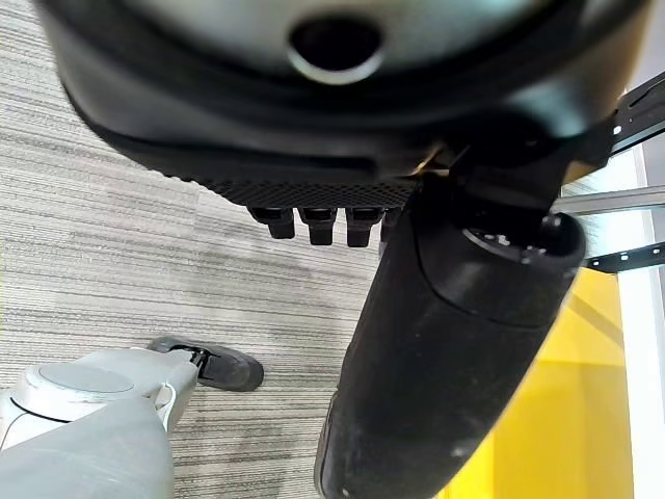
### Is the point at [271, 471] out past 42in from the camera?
no

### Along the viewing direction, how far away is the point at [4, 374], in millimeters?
It's roughly 449mm from the lens.

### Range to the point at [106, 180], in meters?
I'd say 0.532m.

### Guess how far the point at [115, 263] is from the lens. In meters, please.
0.522m from the camera.

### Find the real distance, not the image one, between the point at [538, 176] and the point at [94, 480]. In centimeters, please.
It's about 20.9cm.

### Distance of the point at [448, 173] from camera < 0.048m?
no

